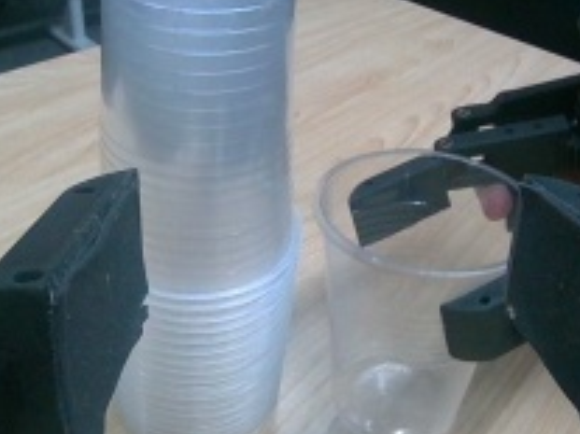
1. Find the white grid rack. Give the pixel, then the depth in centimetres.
I can't see the white grid rack here.
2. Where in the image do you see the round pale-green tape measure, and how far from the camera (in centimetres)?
No round pale-green tape measure in view, so I can't say.
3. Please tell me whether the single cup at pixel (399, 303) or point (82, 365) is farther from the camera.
Comparing point (82, 365) and the single cup at pixel (399, 303), the more distant object is the single cup at pixel (399, 303).
